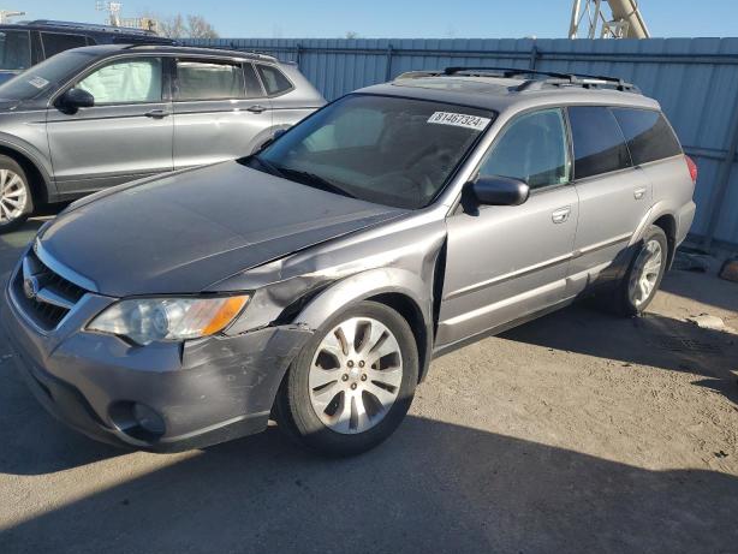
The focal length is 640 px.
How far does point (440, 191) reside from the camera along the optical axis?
10.9ft

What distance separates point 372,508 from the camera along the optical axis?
8.89ft

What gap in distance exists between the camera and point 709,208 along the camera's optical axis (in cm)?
778

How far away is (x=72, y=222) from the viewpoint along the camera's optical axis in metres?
3.10

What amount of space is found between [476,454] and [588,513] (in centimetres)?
58

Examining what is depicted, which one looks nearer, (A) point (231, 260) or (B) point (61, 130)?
(A) point (231, 260)

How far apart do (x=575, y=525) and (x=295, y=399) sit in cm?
130

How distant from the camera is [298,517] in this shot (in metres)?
2.62

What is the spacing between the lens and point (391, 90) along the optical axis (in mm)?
4206

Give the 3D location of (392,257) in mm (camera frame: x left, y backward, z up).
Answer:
(-108, -2976, 89)

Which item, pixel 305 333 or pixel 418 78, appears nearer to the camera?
pixel 305 333

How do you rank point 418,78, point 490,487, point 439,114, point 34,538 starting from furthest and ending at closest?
1. point 418,78
2. point 439,114
3. point 490,487
4. point 34,538

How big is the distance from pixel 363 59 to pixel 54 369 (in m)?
10.4

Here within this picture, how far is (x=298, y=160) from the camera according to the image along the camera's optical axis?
392cm

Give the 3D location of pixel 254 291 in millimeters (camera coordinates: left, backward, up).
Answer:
(453, -2543, -57)

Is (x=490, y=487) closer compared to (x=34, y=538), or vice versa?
(x=34, y=538)

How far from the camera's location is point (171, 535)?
2.47 metres

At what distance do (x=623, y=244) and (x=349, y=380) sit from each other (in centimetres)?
264

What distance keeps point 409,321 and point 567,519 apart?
1.14 meters

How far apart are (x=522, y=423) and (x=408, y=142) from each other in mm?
1688

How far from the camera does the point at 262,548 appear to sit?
8.00ft

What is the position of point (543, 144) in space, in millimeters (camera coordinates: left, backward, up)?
(-1065, -3940, 805)

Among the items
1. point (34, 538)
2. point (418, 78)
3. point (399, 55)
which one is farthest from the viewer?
point (399, 55)
